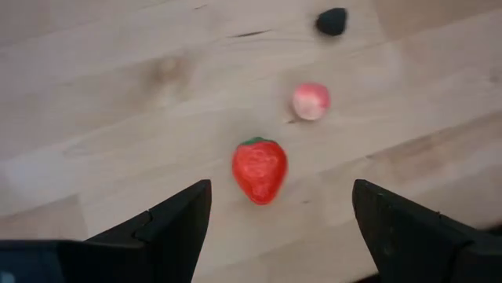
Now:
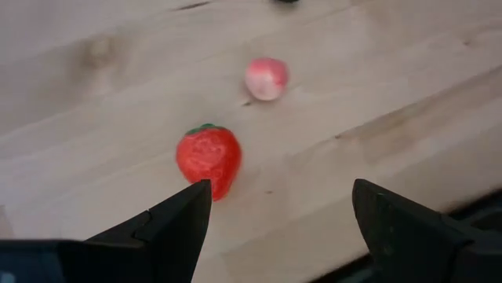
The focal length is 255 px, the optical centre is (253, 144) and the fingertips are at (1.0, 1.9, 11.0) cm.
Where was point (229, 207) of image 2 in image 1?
[270, 213]
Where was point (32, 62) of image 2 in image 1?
[111, 75]
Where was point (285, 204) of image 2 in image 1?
[319, 214]
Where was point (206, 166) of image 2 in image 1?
[261, 174]
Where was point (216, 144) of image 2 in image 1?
[270, 155]
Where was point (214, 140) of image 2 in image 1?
[268, 151]
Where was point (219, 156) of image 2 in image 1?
[272, 165]
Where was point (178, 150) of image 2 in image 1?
[235, 158]
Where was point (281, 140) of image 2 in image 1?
[320, 156]
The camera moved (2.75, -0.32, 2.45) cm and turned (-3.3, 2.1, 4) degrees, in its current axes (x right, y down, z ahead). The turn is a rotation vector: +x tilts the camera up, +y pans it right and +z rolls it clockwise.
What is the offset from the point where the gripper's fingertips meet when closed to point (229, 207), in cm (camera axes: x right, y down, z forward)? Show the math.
Match in image 1: (270, 213)
Lens distortion: small
Corrected for the turn = (270, 213) rotated by (3.3, -2.1, -4) degrees = (265, 196)
Shift in x = 265 - 229 = 36 px
Pixels from centre = 265 - 253 = 12 px
Depth = (focal length * move right - pixels from centre * move ahead) / shift = (255 * 2.75 - 12 * 2.45) / 36 = (701.25 - 29.4) / 36 = 671.85 / 36 = 18.7 cm
Right of the camera = (x - centre x) * depth / focal length = (229 - 253) * 18.7 / 255 = -1.8 cm
Down from the camera = (y - centre y) * depth / focal length = (207 - 144) * 18.7 / 255 = 4.6 cm
Offset = (right, down, depth) - fingertips = (-1.8, 4.6, 18.7) - (1.0, 1.9, 11.0) = (-2.8, 2.7, 7.7) cm
Would closing now pinch that exact spot? no
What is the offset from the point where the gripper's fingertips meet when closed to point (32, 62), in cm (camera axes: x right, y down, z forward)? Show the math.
Match in image 1: (111, 75)
Lens distortion: small
Corrected for the turn = (111, 75) rotated by (3.3, -2.1, -4) degrees = (91, 68)
Shift in x = 91 - 32 = 59 px
Pixels from centre = 91 - 253 = -162 px
Depth = (focal length * move right - pixels from centre * move ahead) / shift = (255 * 2.75 - (-162) * 2.45) / 59 = (701.25 - (-396.9)) / 59 = 1098.15 / 59 = 18.6 cm
Right of the camera ≈ -16.3 cm
Down from the camera ≈ -6.0 cm
Offset = (right, down, depth) - fingertips = (-16.3, -6.0, 18.6) - (1.0, 1.9, 11.0) = (-17.3, -7.9, 7.6) cm
Would closing now pinch that exact spot? no
